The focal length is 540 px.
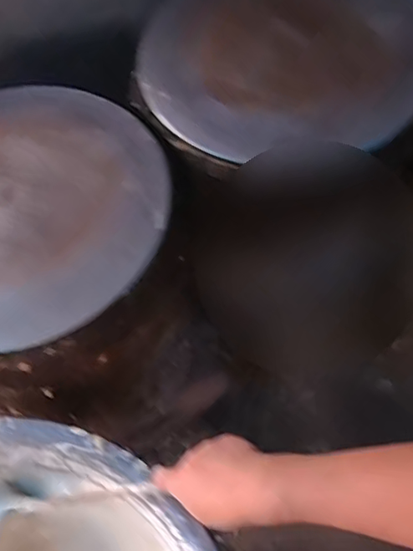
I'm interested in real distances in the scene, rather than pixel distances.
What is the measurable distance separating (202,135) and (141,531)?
0.492 meters

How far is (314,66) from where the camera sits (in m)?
0.716

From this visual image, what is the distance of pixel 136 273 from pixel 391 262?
2.122 feet

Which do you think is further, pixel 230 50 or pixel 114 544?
pixel 230 50

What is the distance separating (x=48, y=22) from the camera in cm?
91.1

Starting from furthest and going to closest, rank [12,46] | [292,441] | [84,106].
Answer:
[292,441] > [12,46] > [84,106]

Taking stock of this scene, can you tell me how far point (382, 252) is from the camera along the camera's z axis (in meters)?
1.031

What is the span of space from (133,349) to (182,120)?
11.54 inches

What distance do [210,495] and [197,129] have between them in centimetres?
44.3

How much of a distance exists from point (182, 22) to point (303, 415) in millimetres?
945

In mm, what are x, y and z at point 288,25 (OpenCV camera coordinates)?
(107, -324, 754)

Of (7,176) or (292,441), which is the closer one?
(7,176)

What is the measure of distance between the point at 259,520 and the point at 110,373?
0.347 m

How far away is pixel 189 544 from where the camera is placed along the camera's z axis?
561mm

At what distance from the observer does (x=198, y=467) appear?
460 millimetres

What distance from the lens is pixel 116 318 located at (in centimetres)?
60.4

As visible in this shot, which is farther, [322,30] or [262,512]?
[322,30]

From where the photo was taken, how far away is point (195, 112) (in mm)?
705

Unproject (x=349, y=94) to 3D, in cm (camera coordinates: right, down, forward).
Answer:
(17.2, -21.4, 67.9)

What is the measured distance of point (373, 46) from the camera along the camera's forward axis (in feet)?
2.352

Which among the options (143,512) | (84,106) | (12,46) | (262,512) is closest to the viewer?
(262,512)

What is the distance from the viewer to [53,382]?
649 millimetres

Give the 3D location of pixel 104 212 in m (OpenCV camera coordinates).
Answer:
(-0.116, -0.069, 0.634)
